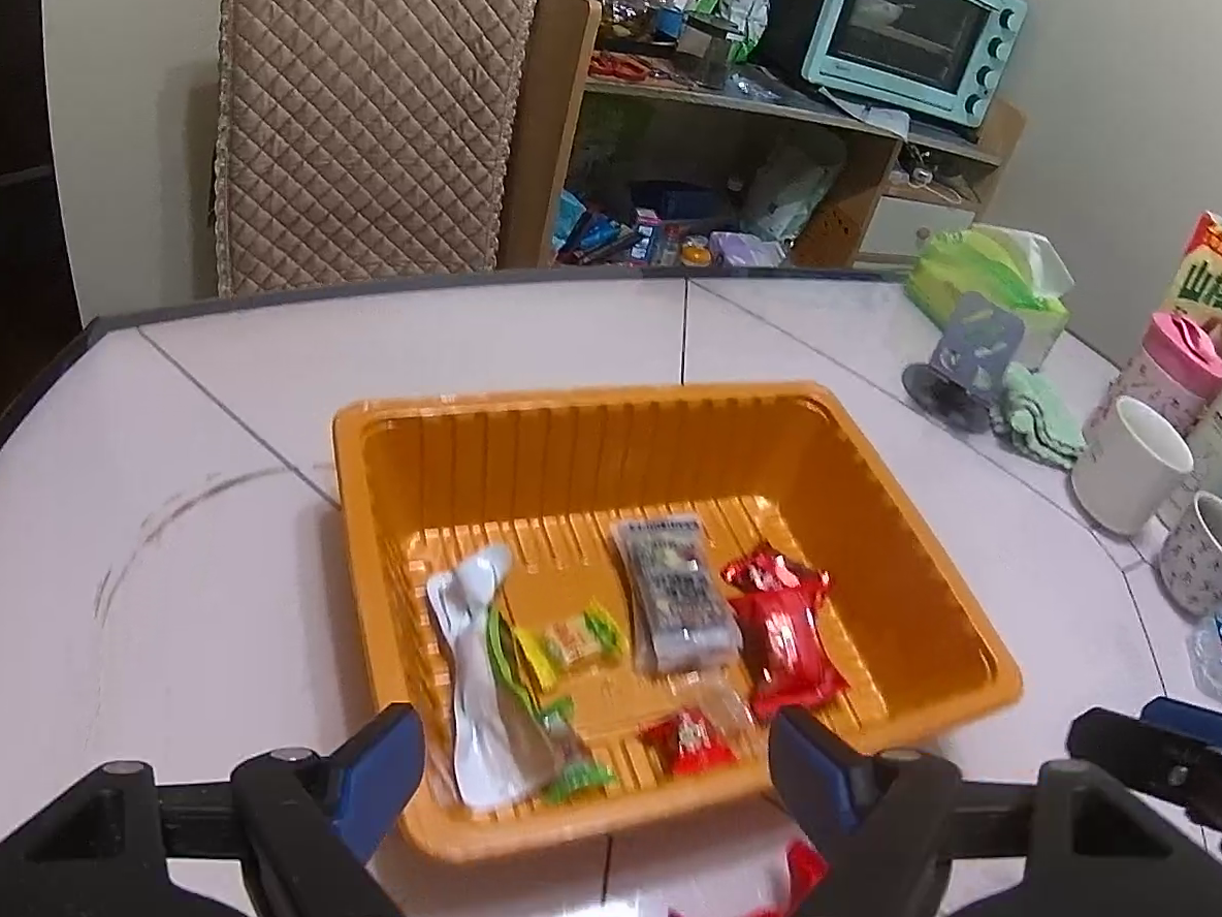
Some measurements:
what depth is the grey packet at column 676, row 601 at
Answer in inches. 14.1 inches, roughly.
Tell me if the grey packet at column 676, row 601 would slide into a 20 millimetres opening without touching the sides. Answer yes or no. no
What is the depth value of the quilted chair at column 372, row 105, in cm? 91.9 centimetres or so.
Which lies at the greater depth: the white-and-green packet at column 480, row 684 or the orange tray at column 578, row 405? The more distant is the orange tray.
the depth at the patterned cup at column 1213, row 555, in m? Around 0.442 metres.
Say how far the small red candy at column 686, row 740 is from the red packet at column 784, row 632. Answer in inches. I'd say 3.0 inches.
